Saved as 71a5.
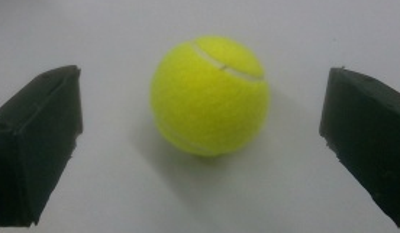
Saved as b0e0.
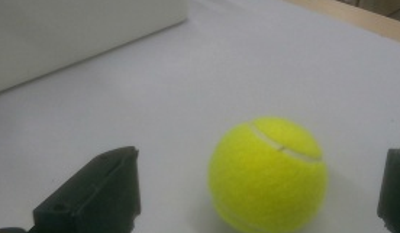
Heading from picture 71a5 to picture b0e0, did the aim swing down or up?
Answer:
Up
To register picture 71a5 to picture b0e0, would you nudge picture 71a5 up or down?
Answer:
Down
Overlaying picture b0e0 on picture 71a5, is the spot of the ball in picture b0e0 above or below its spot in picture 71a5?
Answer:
Below
